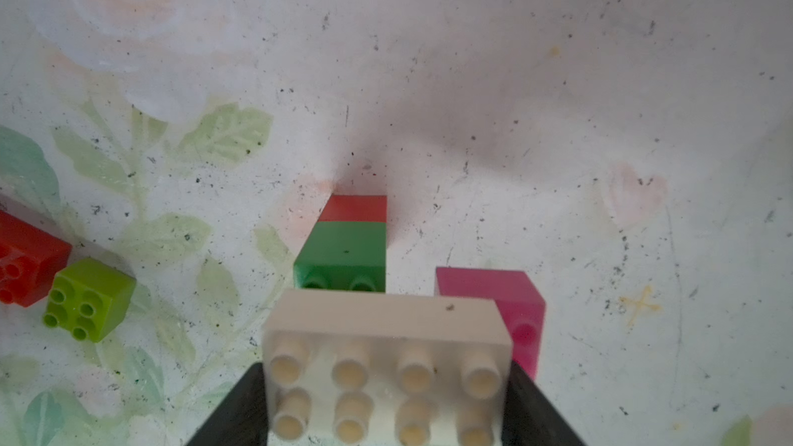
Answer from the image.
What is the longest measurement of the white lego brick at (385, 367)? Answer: Around 5.9 centimeters
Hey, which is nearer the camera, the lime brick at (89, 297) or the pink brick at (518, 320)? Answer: The pink brick
